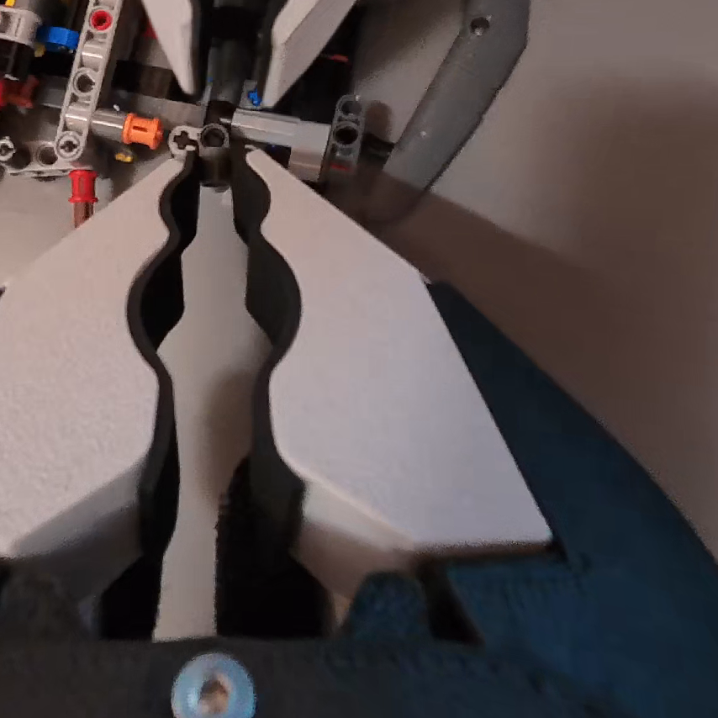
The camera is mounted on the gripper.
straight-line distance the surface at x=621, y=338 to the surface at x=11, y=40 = 6.6 inches
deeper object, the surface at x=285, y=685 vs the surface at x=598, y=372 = the surface at x=598, y=372
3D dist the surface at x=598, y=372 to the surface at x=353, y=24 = 4.3 inches
